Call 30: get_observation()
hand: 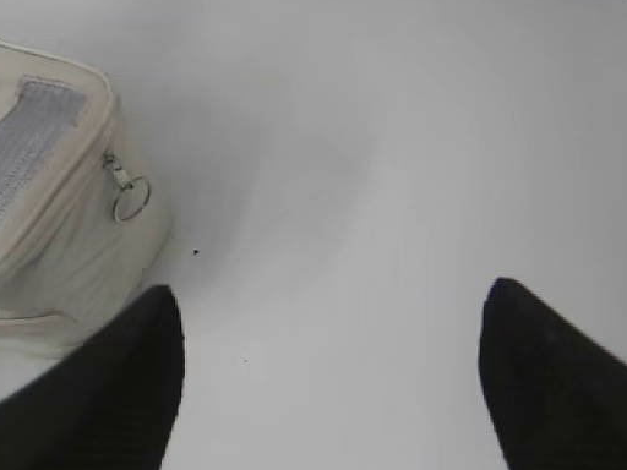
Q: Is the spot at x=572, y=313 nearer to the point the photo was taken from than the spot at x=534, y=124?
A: Yes
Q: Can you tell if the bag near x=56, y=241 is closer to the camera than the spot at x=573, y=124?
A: Yes
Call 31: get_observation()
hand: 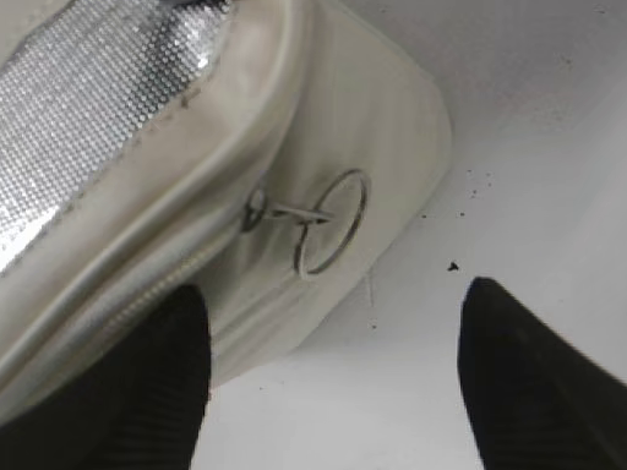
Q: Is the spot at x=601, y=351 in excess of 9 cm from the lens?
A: Yes
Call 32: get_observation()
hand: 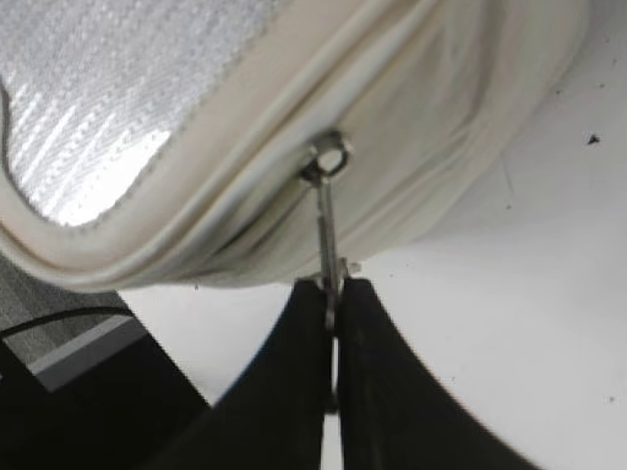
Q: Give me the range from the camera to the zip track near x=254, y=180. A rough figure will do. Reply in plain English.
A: Relative to the camera, the zip track near x=254, y=180 sits at a depth of 12 cm.
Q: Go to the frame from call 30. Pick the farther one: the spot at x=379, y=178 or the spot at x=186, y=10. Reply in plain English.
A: Between the spot at x=186, y=10 and the spot at x=379, y=178, the one that lies farther from the camera is the spot at x=186, y=10.
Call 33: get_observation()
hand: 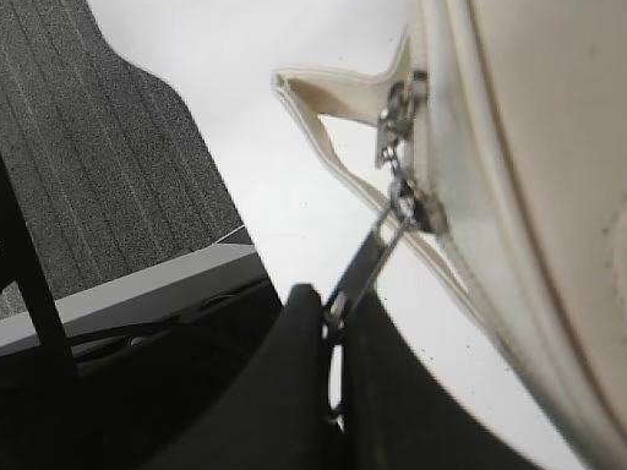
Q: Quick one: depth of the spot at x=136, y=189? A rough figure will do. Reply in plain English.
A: The spot at x=136, y=189 is at a depth of 115 cm.
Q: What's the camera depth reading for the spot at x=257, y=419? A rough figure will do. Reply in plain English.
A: From the lens, the spot at x=257, y=419 is about 8 cm away.
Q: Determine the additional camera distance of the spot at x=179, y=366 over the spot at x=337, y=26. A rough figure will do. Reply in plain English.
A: The depth gap between the spot at x=337, y=26 and the farther spot at x=179, y=366 is 28 cm.
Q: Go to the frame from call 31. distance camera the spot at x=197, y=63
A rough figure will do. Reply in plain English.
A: Looking through the camera, the spot at x=197, y=63 is about 11 cm away.
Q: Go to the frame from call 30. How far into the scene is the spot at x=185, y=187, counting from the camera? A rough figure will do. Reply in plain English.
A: The distance between the lens and the spot at x=185, y=187 is 45 cm.
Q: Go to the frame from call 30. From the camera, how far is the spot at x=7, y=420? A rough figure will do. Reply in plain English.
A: The spot at x=7, y=420 sits 8 cm from the camera.
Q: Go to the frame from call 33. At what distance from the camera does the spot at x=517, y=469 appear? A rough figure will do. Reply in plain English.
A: The distance between the camera and the spot at x=517, y=469 comes out to 6 cm.
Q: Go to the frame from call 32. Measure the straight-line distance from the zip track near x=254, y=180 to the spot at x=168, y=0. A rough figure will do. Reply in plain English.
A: The vector from the zip track near x=254, y=180 to the spot at x=168, y=0 has a length of 4 cm.
